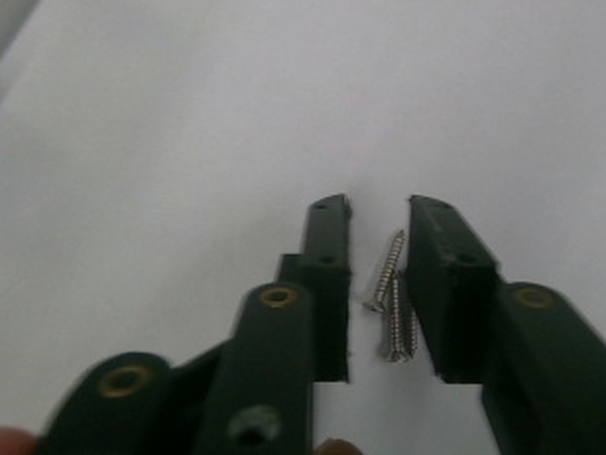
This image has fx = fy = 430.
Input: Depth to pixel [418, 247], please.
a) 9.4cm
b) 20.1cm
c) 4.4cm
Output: a
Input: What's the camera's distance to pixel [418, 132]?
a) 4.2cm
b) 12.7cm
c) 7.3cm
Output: b
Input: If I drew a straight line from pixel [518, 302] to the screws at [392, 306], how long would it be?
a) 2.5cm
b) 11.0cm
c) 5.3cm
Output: c
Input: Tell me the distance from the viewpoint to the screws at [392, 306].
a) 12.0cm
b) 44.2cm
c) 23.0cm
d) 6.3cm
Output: a
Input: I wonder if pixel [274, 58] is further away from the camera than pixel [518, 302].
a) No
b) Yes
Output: b
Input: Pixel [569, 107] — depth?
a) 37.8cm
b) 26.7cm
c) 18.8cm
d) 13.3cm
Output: d
